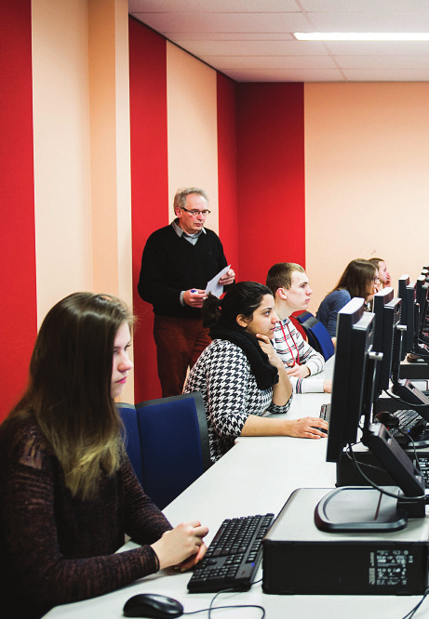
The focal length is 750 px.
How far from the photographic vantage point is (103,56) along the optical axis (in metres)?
4.28

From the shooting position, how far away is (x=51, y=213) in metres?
3.83

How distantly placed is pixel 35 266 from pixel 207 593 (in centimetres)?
247

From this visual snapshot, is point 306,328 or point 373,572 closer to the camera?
point 373,572

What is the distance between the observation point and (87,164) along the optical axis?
4.30m

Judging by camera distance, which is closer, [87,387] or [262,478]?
[87,387]

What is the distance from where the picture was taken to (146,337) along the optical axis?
16.5 feet

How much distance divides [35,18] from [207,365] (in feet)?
6.67

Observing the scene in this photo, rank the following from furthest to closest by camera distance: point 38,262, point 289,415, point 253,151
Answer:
1. point 253,151
2. point 38,262
3. point 289,415

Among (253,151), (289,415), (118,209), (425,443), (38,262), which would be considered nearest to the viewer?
(425,443)

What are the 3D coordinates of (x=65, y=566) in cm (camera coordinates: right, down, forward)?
(-28, 49, 143)

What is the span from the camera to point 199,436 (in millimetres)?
2396

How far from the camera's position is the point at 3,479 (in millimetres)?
1436

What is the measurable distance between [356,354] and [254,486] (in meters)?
0.77

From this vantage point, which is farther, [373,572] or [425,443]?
[425,443]

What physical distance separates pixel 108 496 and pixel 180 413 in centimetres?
74

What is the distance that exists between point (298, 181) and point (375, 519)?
19.7 feet

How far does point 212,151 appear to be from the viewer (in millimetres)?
6441

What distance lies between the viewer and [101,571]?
1.45 meters

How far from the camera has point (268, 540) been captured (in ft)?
4.55

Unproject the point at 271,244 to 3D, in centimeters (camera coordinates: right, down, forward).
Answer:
(55, -63, 725)

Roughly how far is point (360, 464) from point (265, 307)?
3.72 feet

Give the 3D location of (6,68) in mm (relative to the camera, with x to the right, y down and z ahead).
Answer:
(-931, -1079, 3342)
